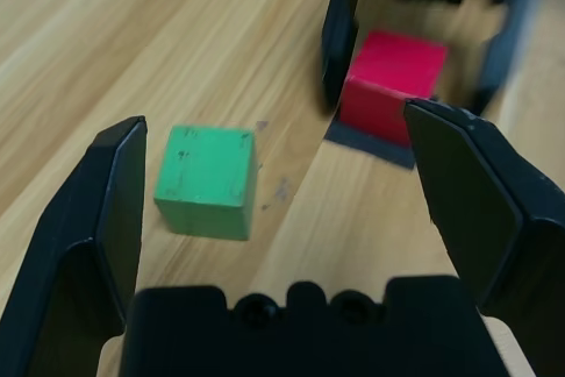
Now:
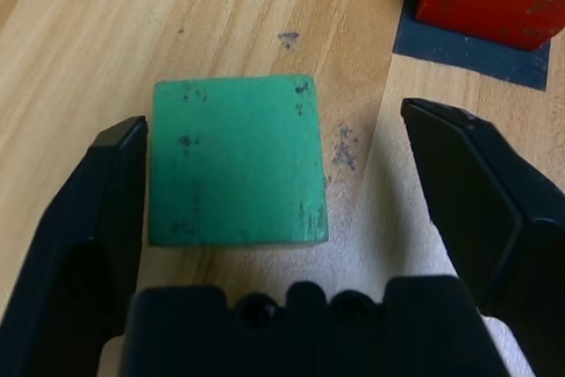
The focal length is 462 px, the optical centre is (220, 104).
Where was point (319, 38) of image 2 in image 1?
[280, 127]
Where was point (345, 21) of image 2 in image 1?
[298, 119]
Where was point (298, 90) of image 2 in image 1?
[243, 136]
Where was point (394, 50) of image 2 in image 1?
[324, 138]
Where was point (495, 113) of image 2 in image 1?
[380, 181]
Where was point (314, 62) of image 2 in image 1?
[274, 139]
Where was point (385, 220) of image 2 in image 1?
[299, 232]
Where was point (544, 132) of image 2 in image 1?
[407, 194]
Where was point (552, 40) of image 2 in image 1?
hidden
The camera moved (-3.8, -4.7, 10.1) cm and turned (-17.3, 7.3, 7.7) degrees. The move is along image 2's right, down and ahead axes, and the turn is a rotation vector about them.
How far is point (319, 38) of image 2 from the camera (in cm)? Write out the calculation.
Same point in image 1: (280, 127)
Lens distortion: small
Corrected for the turn = (280, 127) rotated by (17.3, -7.3, -7.7) degrees = (215, -19)
Parallax in x = 215 - 319 = -104 px
Pixels from centre = 215 - 220 = -5 px
Depth = (focal length * move right - pixels from centre * move ahead) / parallax = (462 * (-3.8) - (-5) * 10.1) / (-104) = (-1755.6 - (-50.5)) / (-104) = -1705.1 / (-104) = 16.4 cm
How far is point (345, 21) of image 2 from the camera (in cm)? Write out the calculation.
Same point in image 1: (298, 119)
Lens distortion: small
Corrected for the turn = (298, 119) rotated by (17.3, -7.3, -7.7) degrees = (232, -30)
Parallax in x = 232 - 345 = -113 px
Pixels from centre = 232 - 220 = 12 px
Depth = (focal length * move right - pixels from centre * move ahead) / parallax = (462 * (-3.8) - 12 * 10.1) / (-113) = (-1755.6 - 121.2) / (-113) = -1876.8 / (-113) = 16.6 cm
